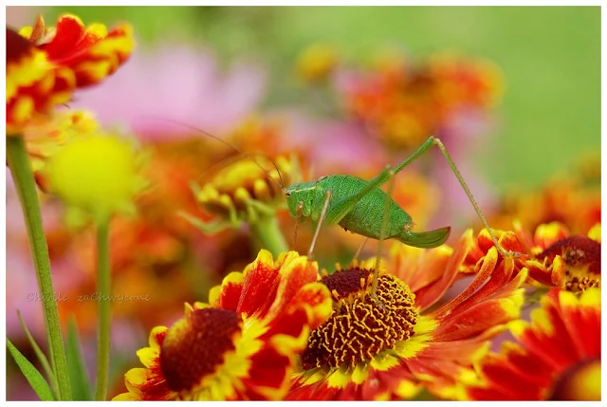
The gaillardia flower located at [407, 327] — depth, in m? ~0.109 m
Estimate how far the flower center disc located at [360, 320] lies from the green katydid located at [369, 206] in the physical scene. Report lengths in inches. ~0.6 in
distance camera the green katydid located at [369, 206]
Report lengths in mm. ~116 mm
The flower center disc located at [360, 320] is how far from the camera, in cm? ~10.8 cm
